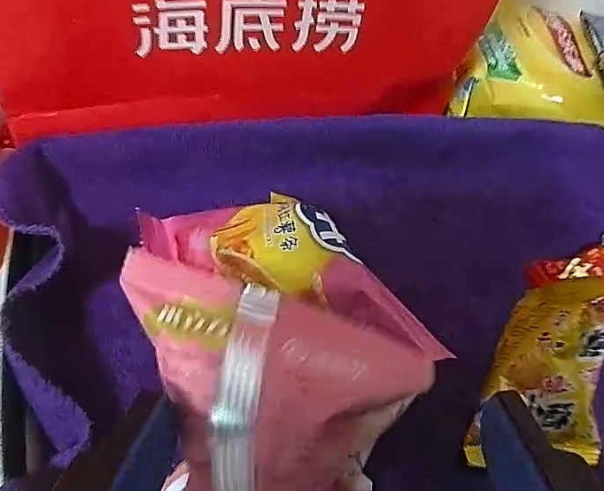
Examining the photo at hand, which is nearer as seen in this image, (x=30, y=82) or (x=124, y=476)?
(x=124, y=476)

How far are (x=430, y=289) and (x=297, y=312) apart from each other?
0.460 ft

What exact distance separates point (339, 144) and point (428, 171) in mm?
53

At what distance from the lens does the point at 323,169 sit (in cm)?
27.1

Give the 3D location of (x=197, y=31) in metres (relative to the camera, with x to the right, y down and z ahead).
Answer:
(-0.043, -0.087, 0.208)

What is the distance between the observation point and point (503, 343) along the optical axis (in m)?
0.224

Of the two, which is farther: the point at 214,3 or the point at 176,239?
the point at 176,239

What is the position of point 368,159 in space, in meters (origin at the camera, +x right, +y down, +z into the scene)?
(0.034, -0.044, 0.273)

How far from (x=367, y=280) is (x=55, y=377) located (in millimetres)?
120

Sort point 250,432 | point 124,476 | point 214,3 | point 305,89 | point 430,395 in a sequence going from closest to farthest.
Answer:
point 124,476
point 250,432
point 214,3
point 430,395
point 305,89

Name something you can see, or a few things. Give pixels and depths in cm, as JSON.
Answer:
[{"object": "pink snack bag", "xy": [286, 379], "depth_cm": 11.8}]

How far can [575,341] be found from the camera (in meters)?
0.193

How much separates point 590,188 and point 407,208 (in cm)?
11.6

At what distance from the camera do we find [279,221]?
0.182 meters

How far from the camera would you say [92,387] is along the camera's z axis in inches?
7.94

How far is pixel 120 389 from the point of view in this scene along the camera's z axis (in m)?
0.207

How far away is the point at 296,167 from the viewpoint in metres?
0.267

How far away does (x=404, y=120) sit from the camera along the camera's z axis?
0.873 feet
